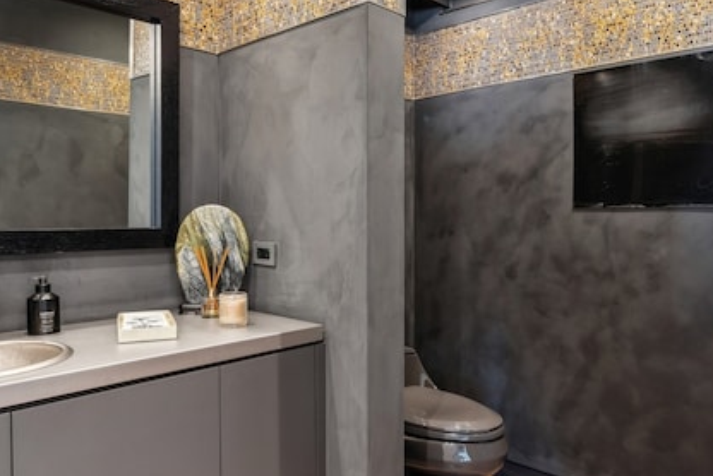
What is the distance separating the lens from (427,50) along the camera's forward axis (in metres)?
3.04

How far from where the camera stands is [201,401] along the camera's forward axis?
4.87ft

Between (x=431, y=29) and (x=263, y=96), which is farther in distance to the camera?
(x=431, y=29)

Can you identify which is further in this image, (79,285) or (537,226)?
(537,226)

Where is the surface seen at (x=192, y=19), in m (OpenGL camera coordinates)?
(-0.60, 0.81, -2.08)

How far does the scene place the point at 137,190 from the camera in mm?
1951

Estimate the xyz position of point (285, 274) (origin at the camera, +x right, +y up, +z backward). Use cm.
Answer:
(-24, -13, -194)

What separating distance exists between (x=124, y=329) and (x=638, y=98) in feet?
6.77

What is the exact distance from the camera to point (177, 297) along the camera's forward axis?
80.5 inches

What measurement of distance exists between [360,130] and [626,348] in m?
1.49

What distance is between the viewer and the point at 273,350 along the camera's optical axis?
166cm

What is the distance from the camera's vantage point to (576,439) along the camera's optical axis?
2.50 m

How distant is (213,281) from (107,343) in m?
0.47

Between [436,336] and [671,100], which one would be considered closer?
[671,100]

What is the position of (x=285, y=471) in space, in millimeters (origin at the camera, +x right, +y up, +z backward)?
(-212, -696, -1697)

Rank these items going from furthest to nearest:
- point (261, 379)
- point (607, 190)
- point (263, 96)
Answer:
point (607, 190)
point (263, 96)
point (261, 379)

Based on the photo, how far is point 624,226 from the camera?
2.34 meters

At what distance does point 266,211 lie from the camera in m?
2.00

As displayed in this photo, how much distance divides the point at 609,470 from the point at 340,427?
1326mm

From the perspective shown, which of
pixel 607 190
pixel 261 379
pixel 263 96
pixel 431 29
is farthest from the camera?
pixel 431 29

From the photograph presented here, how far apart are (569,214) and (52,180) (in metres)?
2.03

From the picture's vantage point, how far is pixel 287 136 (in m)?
1.92

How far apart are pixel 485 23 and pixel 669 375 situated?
177 cm
